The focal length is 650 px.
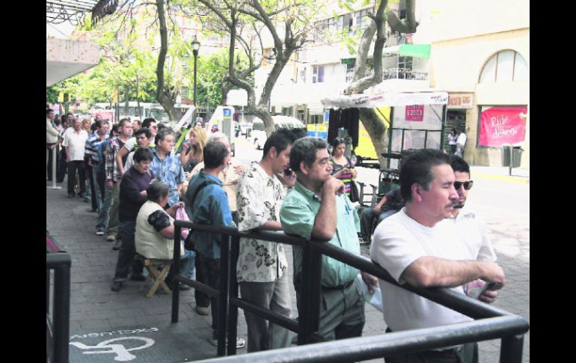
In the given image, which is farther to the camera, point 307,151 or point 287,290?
point 287,290

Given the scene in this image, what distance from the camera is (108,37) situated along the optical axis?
767 inches

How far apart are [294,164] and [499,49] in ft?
92.4

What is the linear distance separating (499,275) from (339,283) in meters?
1.06

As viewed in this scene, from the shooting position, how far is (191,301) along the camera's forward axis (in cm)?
687

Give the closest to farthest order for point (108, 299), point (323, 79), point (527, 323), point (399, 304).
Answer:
point (527, 323), point (399, 304), point (108, 299), point (323, 79)

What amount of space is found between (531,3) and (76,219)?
9.22 m

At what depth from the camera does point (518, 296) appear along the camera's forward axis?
7.41 meters

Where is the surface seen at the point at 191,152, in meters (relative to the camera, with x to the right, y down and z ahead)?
(-1.38, -0.42, 9.38)

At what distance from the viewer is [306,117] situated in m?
49.4

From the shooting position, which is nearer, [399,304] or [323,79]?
[399,304]

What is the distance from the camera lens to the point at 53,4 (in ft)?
31.2

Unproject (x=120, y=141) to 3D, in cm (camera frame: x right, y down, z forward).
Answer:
(-260, -63, 1013)

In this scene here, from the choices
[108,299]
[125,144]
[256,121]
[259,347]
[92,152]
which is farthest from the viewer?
[256,121]

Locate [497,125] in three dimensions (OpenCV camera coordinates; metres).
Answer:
(9.50, -2.55, 29.70)

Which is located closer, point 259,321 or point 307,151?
point 307,151

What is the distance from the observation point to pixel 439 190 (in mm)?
2918

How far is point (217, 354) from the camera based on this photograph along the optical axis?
512 cm

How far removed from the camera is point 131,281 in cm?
762

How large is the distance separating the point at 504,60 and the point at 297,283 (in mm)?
28423

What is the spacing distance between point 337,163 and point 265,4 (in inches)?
353

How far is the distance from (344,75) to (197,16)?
90.2 feet

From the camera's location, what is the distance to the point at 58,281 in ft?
8.86
